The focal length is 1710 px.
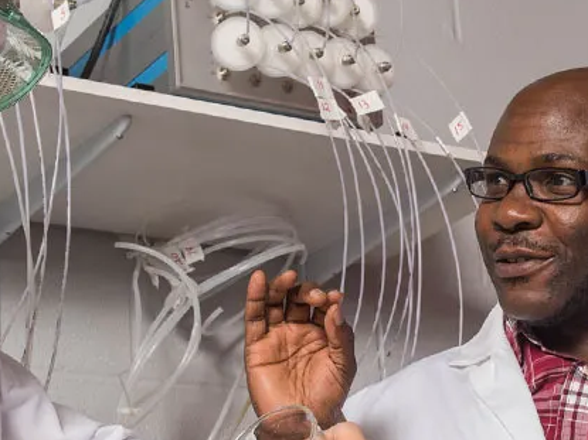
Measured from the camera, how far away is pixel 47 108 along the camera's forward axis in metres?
1.88

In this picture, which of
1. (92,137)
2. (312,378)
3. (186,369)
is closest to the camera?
(312,378)

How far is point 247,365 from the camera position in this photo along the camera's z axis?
1.69 meters

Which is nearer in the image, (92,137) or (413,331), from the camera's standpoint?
(92,137)

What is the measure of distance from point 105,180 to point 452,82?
2.55ft

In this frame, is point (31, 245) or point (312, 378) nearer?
point (312, 378)

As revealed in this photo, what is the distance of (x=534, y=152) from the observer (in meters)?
2.09

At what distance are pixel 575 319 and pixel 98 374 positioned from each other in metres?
0.64

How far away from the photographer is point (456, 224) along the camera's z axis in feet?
8.67

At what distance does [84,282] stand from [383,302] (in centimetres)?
45

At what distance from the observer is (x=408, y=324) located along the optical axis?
249 centimetres

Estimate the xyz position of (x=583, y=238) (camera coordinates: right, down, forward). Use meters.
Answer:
(0.35, 0.02, 2.03)

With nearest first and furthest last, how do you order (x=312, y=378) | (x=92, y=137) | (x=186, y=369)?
(x=312, y=378) → (x=92, y=137) → (x=186, y=369)

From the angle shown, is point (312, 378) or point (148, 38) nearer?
point (312, 378)

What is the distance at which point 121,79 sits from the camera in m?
2.12

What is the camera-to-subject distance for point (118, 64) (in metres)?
2.14

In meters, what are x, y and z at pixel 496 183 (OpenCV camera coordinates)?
(0.25, -0.05, 2.09)

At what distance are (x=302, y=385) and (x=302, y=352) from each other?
1.4 inches

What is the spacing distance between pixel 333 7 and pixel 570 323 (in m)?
0.49

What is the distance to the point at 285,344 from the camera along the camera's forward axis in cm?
169

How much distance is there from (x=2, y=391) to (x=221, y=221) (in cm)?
75

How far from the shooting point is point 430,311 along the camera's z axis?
8.37 feet

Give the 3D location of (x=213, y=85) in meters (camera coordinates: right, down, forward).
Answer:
(-0.09, -0.15, 1.98)
